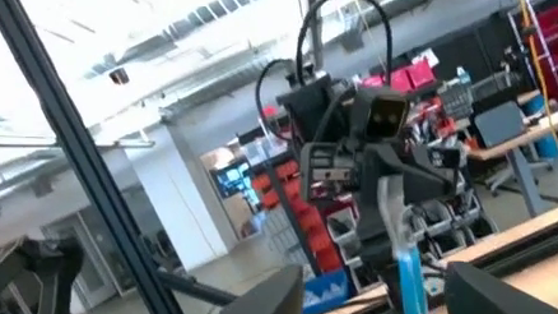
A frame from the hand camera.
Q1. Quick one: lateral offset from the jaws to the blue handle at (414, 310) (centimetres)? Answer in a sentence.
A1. The horizontal offset in the image from the tool tip to the blue handle at (414, 310) is 1.2 cm right.

